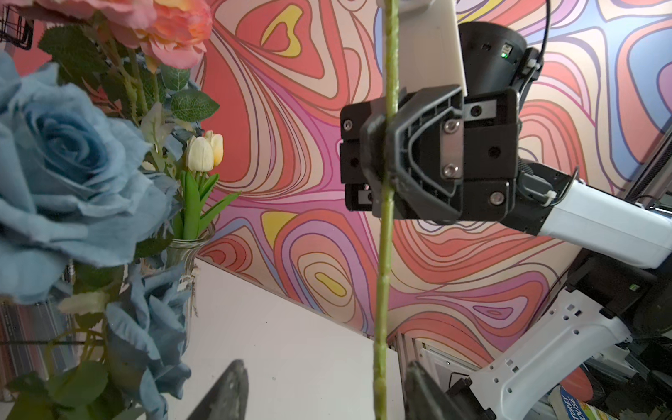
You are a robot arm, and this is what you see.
### How far is the point at column 464, row 244 located from the point at column 120, row 155 (m)?
about 0.683 m

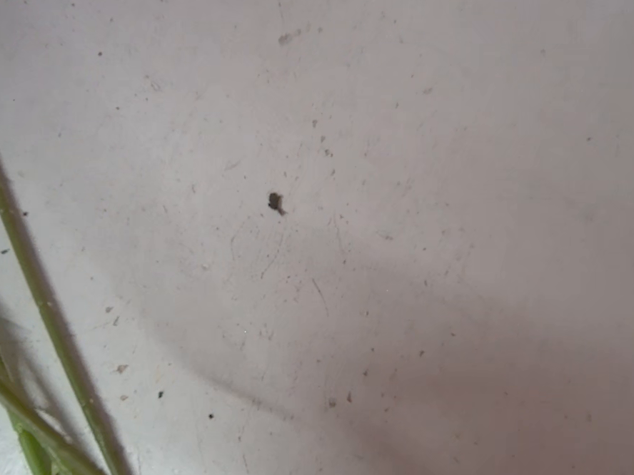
### How far is the point at column 350, row 31 located from the point at column 527, row 209 (m)?
about 0.091 m

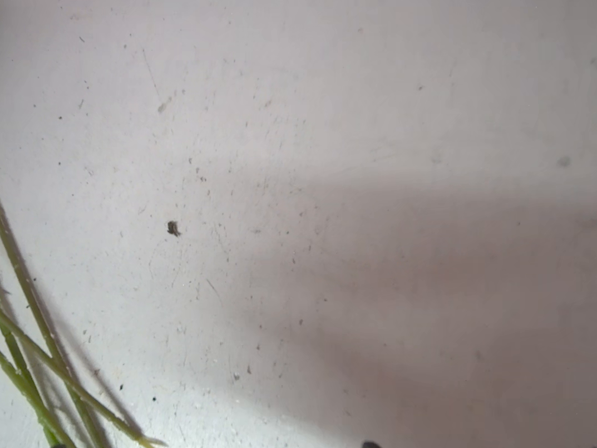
### How far is the point at column 198, row 447 located from the point at column 2, row 167 (m)?
about 0.200 m

